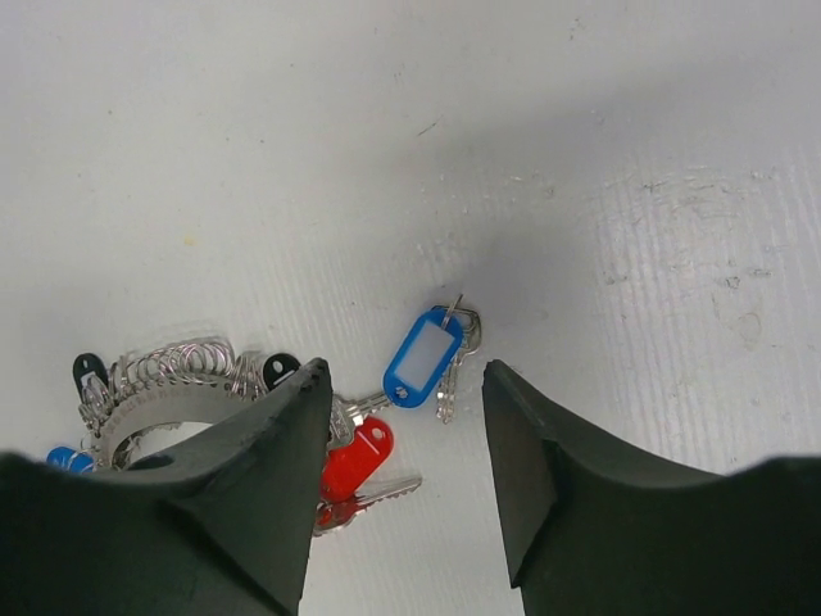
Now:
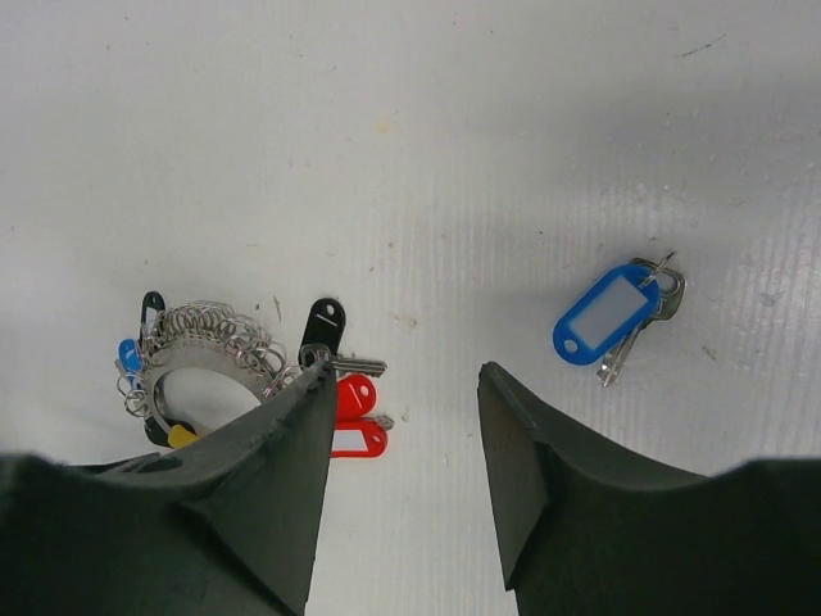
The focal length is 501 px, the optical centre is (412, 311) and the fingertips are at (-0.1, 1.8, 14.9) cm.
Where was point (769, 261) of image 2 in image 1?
[535, 283]
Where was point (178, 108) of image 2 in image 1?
out of view
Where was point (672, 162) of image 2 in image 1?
[438, 220]
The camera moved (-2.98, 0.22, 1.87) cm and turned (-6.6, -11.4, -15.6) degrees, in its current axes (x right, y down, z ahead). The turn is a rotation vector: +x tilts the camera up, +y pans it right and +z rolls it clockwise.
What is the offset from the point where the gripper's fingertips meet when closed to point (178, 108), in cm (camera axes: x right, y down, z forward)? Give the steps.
Same point in image 1: out of view, so can't triangulate
Depth by eye ~ 30.6 cm
Right of the camera ~ -14.4 cm
Down from the camera ~ -12.6 cm
From the fingertips = (right, down, depth) - fingertips = (-14.4, -12.6, 30.6) - (-0.1, 1.8, 14.9) = (-14.3, -14.4, 15.7) cm
If I closed now, would that point be between the fingertips? no
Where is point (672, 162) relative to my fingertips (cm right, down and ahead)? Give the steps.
Same point in image 1: (438, 220)
Lens distortion: small
Corrected for the turn = (438, 220) rotated by (6.6, 11.4, 15.6) degrees = (575, 180)
Parallax in x = 575 - 672 = -97 px
Pixels from centre = 575 - 412 = 163 px
Depth = (focal length * move right - pixels from centre * move ahead) / parallax = (501 * (-2.98) - 163 * 1.87) / (-97) = (-1492.98 - 304.81) / (-97) = -1797.79 / (-97) = 18.5 cm
Right of the camera ~ 9.7 cm
Down from the camera ~ -5.6 cm
From the fingertips = (right, down, depth) - fingertips = (9.7, -5.6, 18.5) - (-0.1, 1.8, 14.9) = (9.8, -7.4, 3.6) cm
If I closed now, would that point be between the fingertips? no
